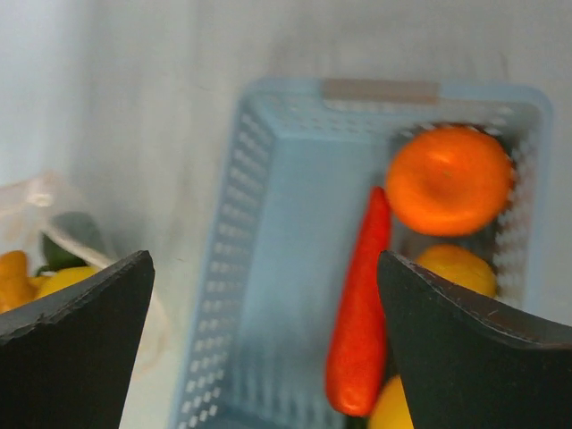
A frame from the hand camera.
Which one is more distant from the lens: the surface at (58, 332) or the surface at (365, 71)?
The surface at (365, 71) is the more distant one.
Which one is more distant from the lens: the surface at (356, 105) or the surface at (304, 277)?
The surface at (304, 277) is the more distant one.
What is the Euclidean distance between the surface at (74, 267) and the surface at (304, 277)?
They're about 8.0 inches apart.
